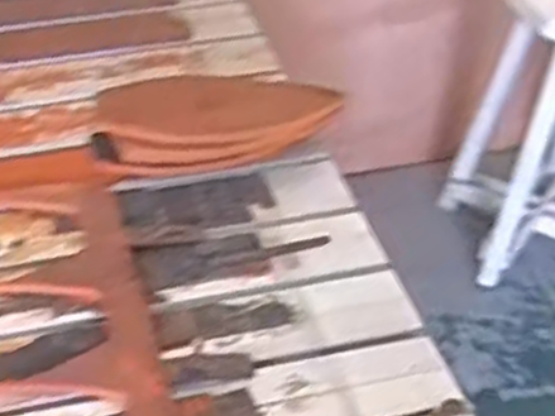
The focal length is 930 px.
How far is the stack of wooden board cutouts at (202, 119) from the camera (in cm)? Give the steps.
Edges: (92, 129), (341, 106)
Real size ≈ 30.4 cm
Apparent size = √((341 − 92)² + (129 − 106)²) = 250 px
Depth = focal length × real size ÷ apparent size = 930 × 30.4 ÷ 250 = 113.1 cm
